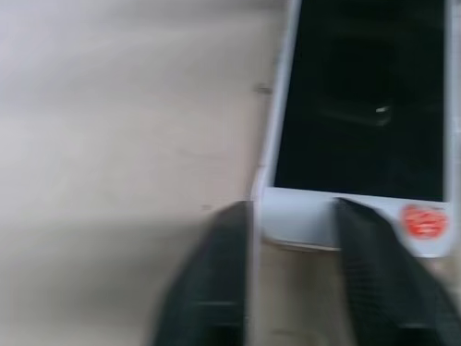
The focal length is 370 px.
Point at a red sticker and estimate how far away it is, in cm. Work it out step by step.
Pixel: (425, 222)
Edges: (402, 220), (446, 225)
Apparent size = sqrt((446 - 402)^2 + (225 - 220)^2) = 44 px
True size ≈ 1.1 cm
Depth = focal length * true size / apparent size = 370 * 1.1 / 44 = 9.3 cm
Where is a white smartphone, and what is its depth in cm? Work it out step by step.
Pixel: (367, 129)
Edges: (271, 105), (459, 116)
Apparent size = sqrt((459 - 271)^2 + (116 - 105)^2) = 188 px
True size ≈ 5.6 cm
Depth = focal length * true size / apparent size = 370 * 5.6 / 188 = 11.0 cm
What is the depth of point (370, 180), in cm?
10.3
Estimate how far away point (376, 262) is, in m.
0.069
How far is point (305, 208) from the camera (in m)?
0.101
